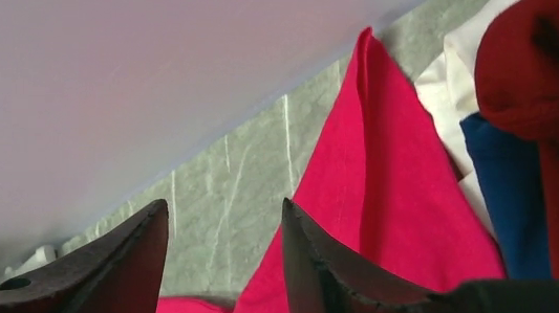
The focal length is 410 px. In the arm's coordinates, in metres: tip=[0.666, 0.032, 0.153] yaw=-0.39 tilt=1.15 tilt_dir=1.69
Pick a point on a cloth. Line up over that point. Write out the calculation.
Cloth: at (378, 186)
Spot straight below the gripper: (389, 198)
Error right in the picture ≈ -0.008 m
Error up in the picture ≈ 0.006 m
Picture right, in the arm's axes = (cos(yaw), sin(yaw)) = (cos(-0.39), sin(-0.39)) = (0.925, -0.380)
Picture up, in the arm's axes = (-sin(yaw), cos(yaw)) = (0.380, 0.925)
Move = error right × picture right + error up × picture up = -0.008 × (0.925, -0.380) + 0.006 × (0.380, 0.925) = (-0.005, 0.009) m
Target = tip + move = (0.666, 0.032) + (-0.005, 0.009) = (0.661, 0.041) m
Length of the move = √((-0.005)² + 0.009²) = 0.010 m
Lined up before the move (within 0.02 m)? 0.010 < 0.02, so yes
